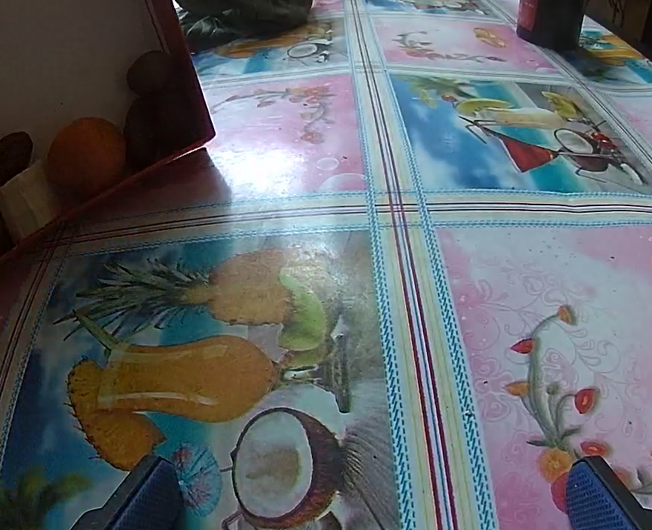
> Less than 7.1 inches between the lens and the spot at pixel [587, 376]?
Yes.
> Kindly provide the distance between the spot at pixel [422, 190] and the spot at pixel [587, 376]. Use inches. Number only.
3.9
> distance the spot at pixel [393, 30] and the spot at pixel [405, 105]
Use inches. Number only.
5.9
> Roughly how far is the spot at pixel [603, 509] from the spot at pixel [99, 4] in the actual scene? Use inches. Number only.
10.2
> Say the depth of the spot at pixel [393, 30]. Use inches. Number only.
13.4
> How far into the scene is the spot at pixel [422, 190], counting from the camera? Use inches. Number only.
7.2
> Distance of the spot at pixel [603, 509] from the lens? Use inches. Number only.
3.0
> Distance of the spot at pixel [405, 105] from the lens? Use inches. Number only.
9.3
